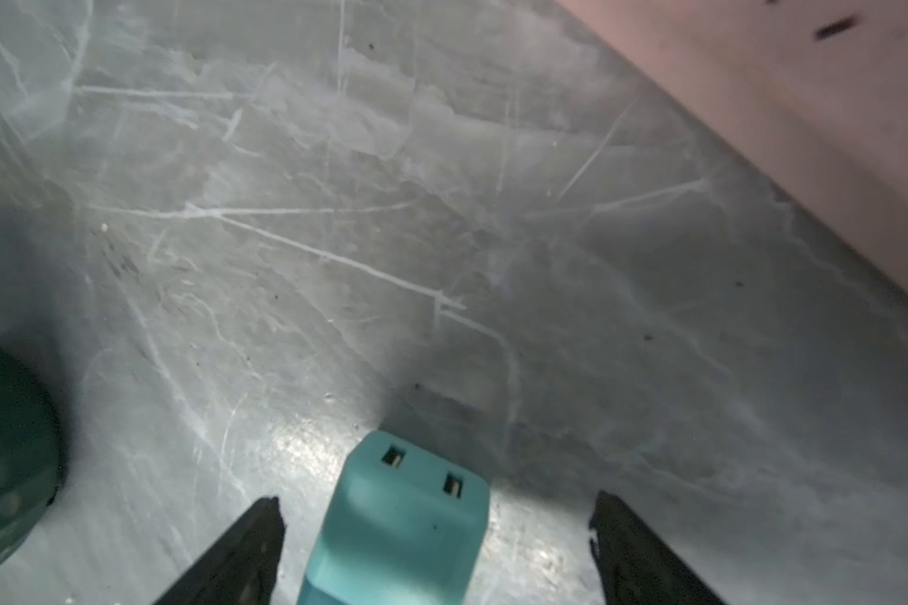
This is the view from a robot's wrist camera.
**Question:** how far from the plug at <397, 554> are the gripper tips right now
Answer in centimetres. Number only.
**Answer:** 1.0

